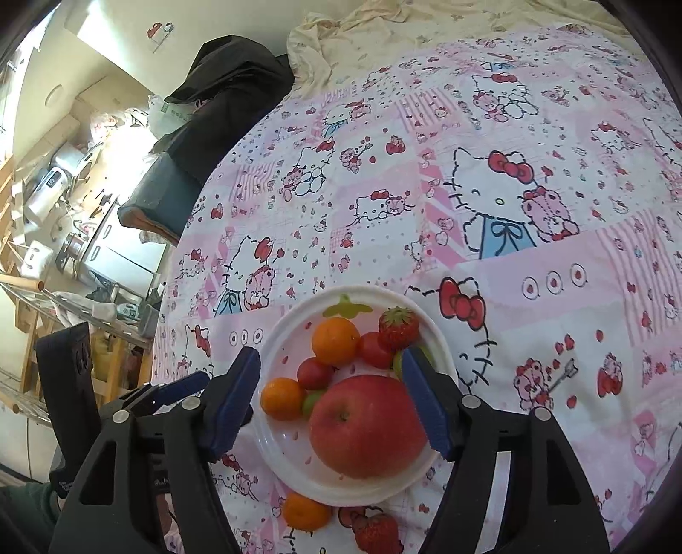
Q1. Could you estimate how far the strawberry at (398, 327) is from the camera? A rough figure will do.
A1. approx. 19 centimetres

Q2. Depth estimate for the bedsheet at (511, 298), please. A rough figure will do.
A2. approx. 16 centimetres

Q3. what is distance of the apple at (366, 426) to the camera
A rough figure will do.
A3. approx. 14 centimetres

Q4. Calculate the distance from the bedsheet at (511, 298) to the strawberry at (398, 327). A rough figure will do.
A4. approx. 9 centimetres

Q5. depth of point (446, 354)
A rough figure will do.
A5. approx. 17 centimetres

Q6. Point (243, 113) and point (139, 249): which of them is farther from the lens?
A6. point (139, 249)

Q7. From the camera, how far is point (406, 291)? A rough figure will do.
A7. approx. 22 centimetres

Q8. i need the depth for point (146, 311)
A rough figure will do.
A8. approx. 140 centimetres

